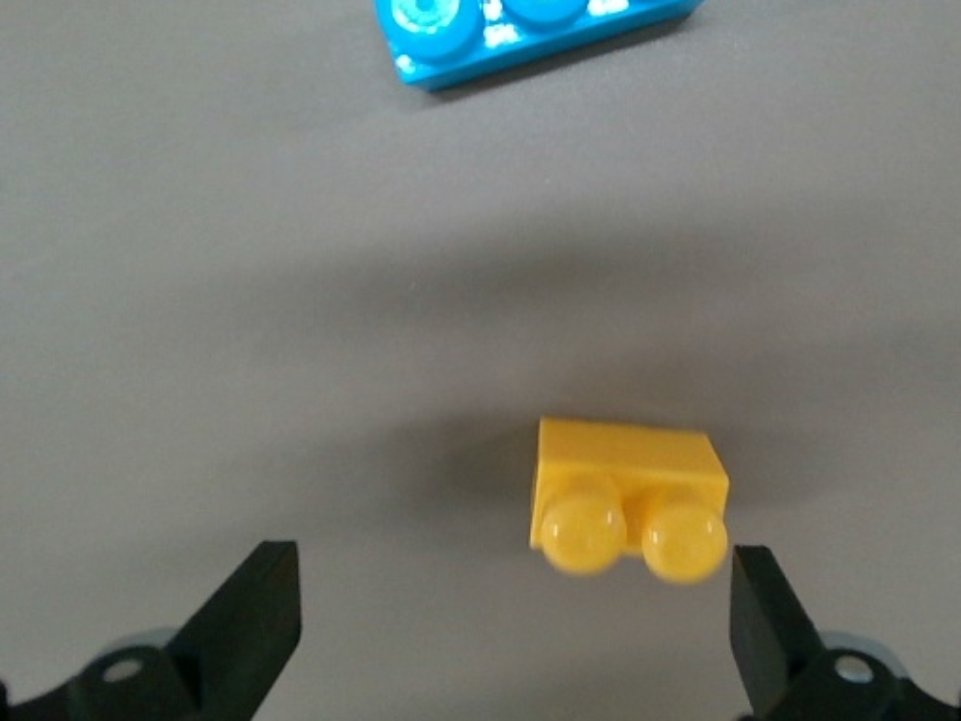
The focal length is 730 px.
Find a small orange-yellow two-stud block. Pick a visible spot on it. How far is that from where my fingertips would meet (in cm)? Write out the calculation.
Where the fingertips would meet: at (518, 560), depth ≈ 16.4 cm
Small orange-yellow two-stud block: at (637, 491), depth ≈ 23.3 cm
Forward = object depth - fingertip depth = 23.3 - 16.4 = 6.9 cm
Right of the fingertips ≈ 3.3 cm
Down from the fingertips ≈ 0.4 cm
Distance = sqrt(forward^2 + right^2 + down^2) = sqrt(6.9^2 + 3.3^2 + 0.4^2) = 7.7 cm
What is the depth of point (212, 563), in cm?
27.6
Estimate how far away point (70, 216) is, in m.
0.247
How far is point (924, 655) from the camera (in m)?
0.295
